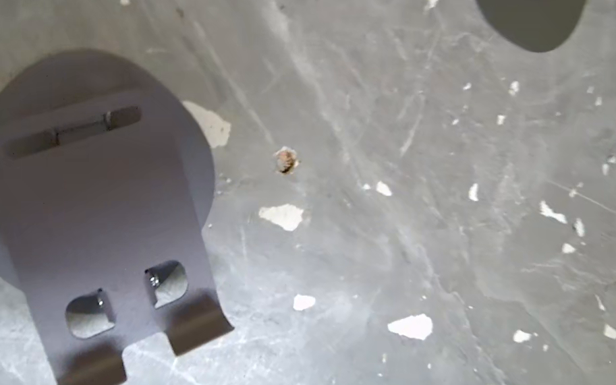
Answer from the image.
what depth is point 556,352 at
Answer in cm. 28.7 cm.
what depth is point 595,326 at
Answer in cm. 30.1 cm.
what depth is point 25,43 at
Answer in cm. 13.4 cm.
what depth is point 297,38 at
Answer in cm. 18.2 cm.
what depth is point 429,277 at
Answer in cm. 23.2 cm.
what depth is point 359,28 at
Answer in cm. 19.6 cm.
